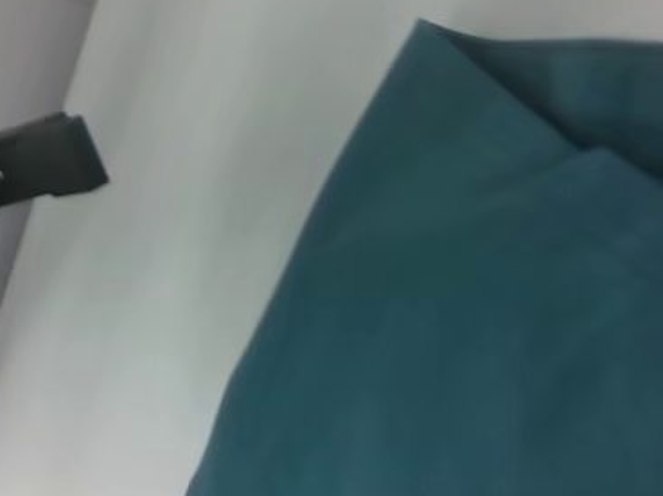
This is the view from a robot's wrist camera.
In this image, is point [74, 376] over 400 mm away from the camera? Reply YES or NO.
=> YES.
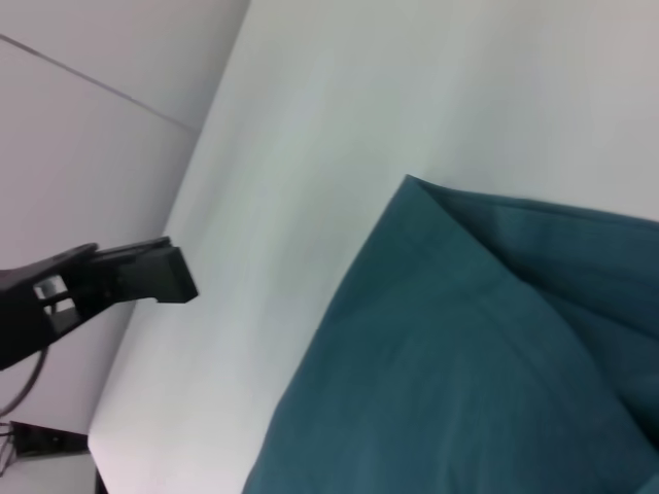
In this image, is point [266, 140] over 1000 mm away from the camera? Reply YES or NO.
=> NO.
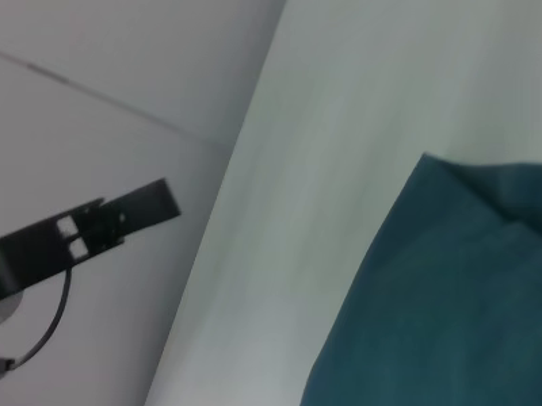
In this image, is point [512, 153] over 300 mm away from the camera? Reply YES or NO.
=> YES.
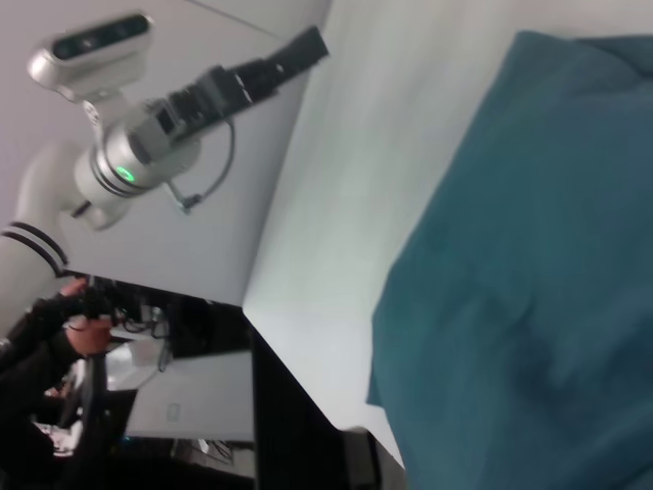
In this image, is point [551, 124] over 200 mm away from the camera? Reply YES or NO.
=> YES.
